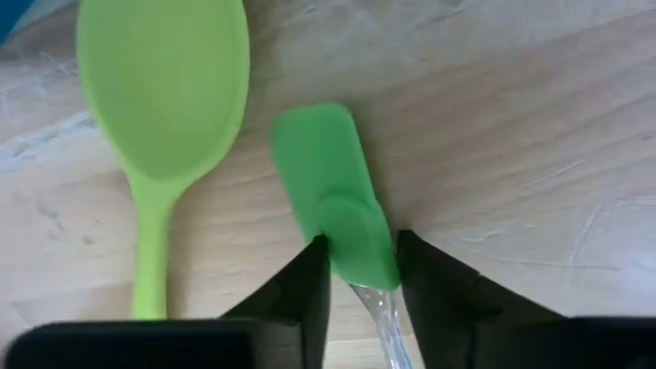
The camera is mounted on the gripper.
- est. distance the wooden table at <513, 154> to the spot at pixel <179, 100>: 9.0 centimetres
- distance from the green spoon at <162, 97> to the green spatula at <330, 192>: 5.5 centimetres
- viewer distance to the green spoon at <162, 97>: 9.4 centimetres
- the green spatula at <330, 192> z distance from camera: 9.3 centimetres
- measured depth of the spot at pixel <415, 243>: 9.4 centimetres
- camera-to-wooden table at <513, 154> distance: 8.3 centimetres
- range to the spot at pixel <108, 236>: 12.5 centimetres
